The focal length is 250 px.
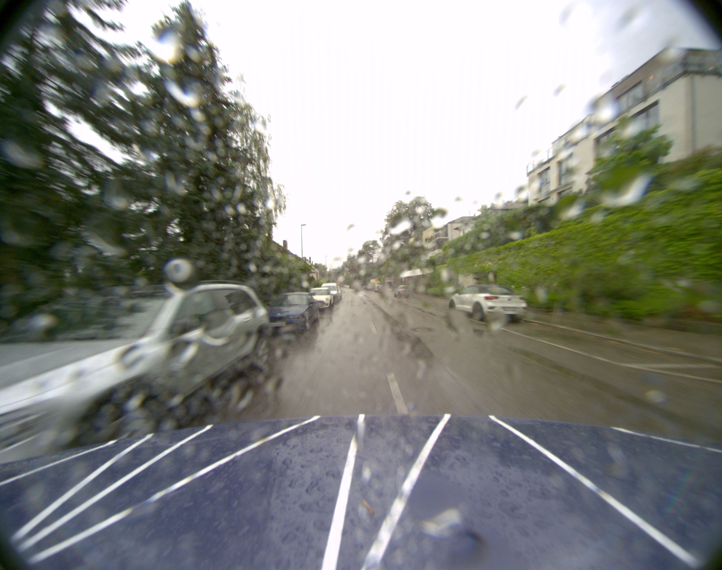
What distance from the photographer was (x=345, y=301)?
24582mm

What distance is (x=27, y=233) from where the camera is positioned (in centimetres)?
551

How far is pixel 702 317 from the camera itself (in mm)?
6665

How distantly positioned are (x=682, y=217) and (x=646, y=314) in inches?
139

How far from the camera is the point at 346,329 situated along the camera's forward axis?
9563mm

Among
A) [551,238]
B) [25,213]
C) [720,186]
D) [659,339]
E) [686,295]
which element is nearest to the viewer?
[25,213]

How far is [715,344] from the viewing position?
6055 millimetres

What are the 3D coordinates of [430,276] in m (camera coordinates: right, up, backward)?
(9.19, 1.58, -34.40)

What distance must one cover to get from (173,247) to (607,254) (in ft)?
57.5

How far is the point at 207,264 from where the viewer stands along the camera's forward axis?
1048 cm

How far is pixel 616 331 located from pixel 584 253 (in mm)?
4843

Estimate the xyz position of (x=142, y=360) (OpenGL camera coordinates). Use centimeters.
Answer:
(-202, -67, -233)

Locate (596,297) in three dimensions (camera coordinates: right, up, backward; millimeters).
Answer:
(8449, -352, -9162)

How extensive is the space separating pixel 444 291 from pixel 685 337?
60.8ft

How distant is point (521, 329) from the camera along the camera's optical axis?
920 cm

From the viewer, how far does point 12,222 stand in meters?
5.69

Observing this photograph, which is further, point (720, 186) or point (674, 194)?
point (674, 194)

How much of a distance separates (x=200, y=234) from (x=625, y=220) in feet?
57.5

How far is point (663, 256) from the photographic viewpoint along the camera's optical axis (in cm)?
884

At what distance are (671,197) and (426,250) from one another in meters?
55.2

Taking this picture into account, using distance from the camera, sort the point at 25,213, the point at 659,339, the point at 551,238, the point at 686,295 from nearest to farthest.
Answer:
1. the point at 25,213
2. the point at 659,339
3. the point at 686,295
4. the point at 551,238

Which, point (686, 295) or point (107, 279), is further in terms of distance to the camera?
point (686, 295)
